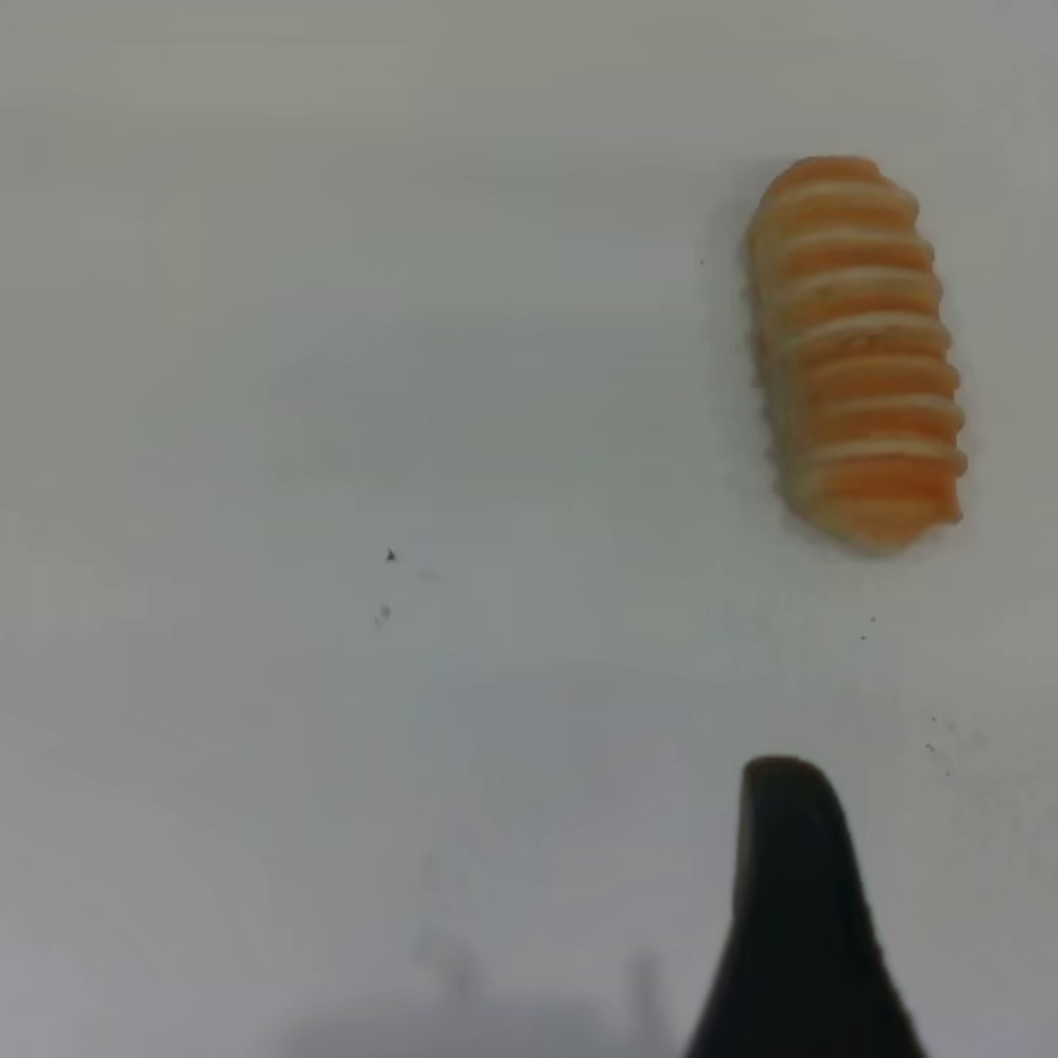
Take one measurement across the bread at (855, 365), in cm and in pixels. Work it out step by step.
Actual size ~ 14.9 cm
Edges: (813, 157), (894, 552)
Size in the image = sqrt((894 - 813)**2 + (552 - 157)**2) = 403 px
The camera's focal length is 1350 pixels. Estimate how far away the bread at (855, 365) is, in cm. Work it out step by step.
Distance = focal length * actual size / size in the image = 1350 * 14.9 / 403 = 49.9 cm
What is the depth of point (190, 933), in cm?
42.6
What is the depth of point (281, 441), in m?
0.484
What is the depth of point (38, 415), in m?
0.486
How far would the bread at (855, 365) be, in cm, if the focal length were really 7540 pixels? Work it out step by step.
Distance = focal length * actual size / size in the image = 7540 * 14.9 / 403 = 278.8 cm
